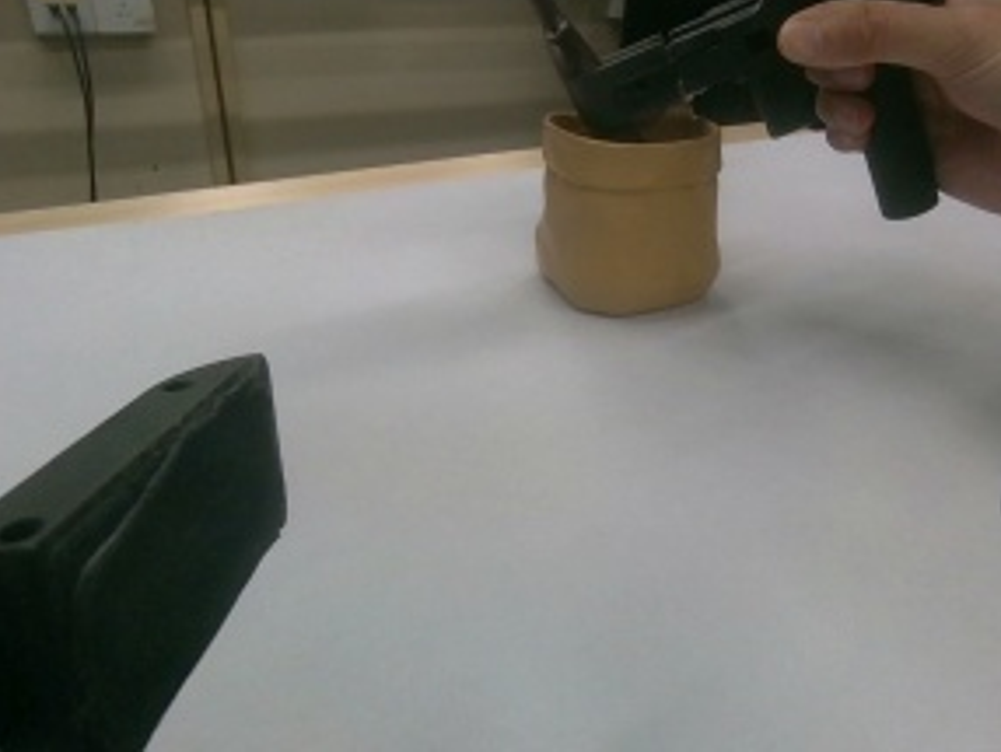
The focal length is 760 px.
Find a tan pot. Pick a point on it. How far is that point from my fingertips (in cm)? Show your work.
Where the fingertips would meet: pixel (632, 383), depth ≈ 11.4 cm
Tan pot: pixel (624, 232), depth ≈ 31.6 cm
Ahead = object depth - fingertip depth = 31.6 - 11.4 = 20.2 cm
Right of the fingertips ≈ 1.4 cm
Down from the fingertips ≈ -4.9 cm
Total distance = sqrt(ahead^2 + right^2 + down^2) = sqrt(20.2^2 + 1.4^2 + (-4.9)^2) = 20.8 cm
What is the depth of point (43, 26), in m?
1.19
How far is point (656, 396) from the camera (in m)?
0.29
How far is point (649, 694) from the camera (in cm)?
17.9
